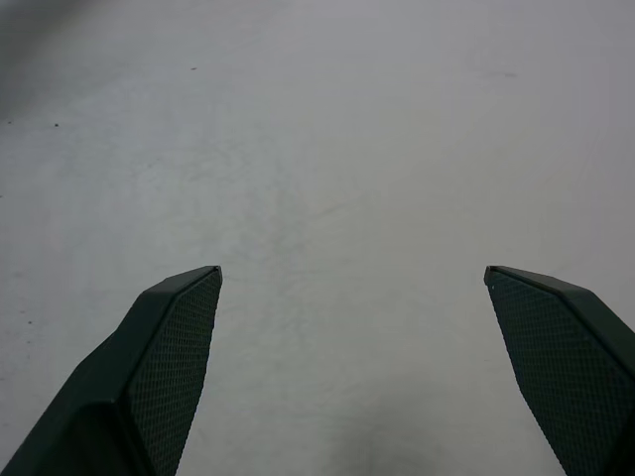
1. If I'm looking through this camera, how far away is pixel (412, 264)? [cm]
Approximately 16.8 centimetres.
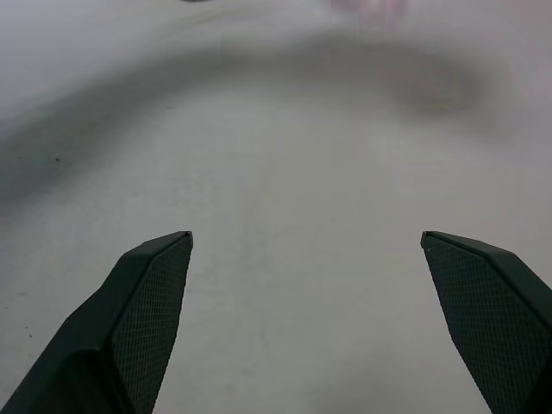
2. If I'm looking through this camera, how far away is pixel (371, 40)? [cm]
Approximately 28.9 centimetres.
